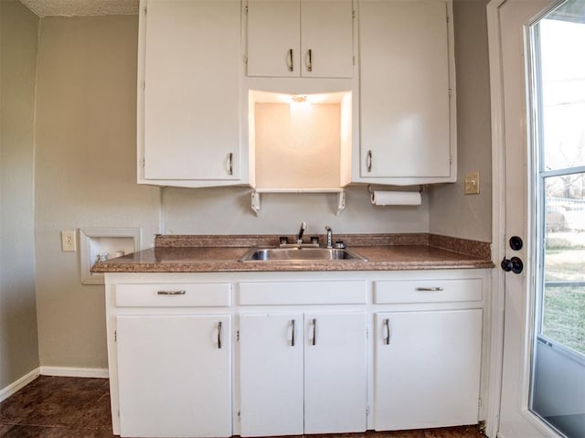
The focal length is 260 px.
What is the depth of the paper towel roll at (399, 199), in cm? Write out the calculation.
Opposite edges: (371, 198), (421, 198)
True span ≈ 32.2 cm
Span in pixels = 421 − 371 = 50 px
Distance = focal length × true span ÷ span in pixels = 260 × 32.2 ÷ 50 = 167.4 cm
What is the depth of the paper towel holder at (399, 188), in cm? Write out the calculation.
Opposite edges: (367, 188), (423, 189)
True span ≈ 38.2 cm
Span in pixels = √((423 − 367)² + (189 − 188)²) = 56 px
Distance = focal length × true span ÷ span in pixels = 260 × 38.2 ÷ 56 = 177.4 cm
